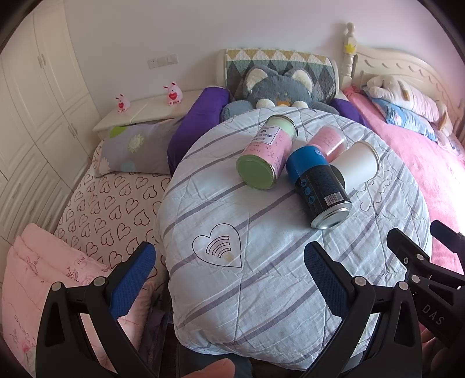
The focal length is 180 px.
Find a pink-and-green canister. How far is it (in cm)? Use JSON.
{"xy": [267, 154], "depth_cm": 24.0}
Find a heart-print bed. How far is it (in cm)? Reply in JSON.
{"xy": [110, 209], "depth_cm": 82.8}
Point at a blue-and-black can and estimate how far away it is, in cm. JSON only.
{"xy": [320, 186], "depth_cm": 20.7}
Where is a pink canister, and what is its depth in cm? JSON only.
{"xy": [330, 140], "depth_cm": 26.7}
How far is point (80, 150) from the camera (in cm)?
129.3
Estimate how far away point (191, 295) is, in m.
0.194
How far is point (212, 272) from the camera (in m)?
0.207
